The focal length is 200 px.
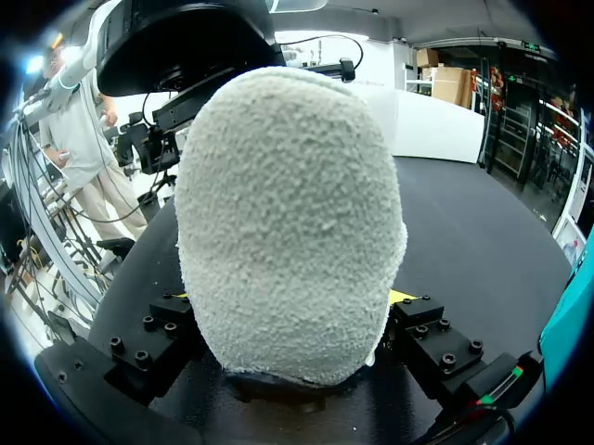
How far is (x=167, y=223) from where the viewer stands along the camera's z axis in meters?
0.206

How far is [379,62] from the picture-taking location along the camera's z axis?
3.102 metres

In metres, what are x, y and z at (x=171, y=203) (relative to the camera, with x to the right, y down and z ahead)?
(-0.189, -0.023, 0.248)

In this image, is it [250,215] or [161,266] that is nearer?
[250,215]

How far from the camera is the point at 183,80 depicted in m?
0.082

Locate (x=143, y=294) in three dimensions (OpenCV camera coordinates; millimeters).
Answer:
(-135, 66, 122)

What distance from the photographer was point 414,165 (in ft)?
1.062

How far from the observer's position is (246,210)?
0.148ft

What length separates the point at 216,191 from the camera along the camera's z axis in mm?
45

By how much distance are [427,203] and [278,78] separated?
9.62 inches

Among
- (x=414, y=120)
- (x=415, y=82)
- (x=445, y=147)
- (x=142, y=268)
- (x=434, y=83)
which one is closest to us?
(x=142, y=268)

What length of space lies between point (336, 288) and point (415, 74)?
5440 millimetres

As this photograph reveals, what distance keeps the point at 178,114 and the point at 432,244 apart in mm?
234

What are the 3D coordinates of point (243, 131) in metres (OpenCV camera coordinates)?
(-0.013, -0.021, 0.042)

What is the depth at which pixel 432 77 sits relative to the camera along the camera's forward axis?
215.1 centimetres

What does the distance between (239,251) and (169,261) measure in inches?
6.14

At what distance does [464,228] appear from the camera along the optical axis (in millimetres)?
170

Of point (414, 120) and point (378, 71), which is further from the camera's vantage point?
point (378, 71)

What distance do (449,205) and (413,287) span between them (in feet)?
0.535

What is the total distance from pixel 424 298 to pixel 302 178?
81 mm

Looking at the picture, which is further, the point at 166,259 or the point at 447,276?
the point at 166,259

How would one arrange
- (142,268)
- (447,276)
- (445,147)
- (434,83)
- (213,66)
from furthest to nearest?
1. (434,83)
2. (445,147)
3. (142,268)
4. (447,276)
5. (213,66)

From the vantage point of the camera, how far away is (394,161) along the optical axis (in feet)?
1.103
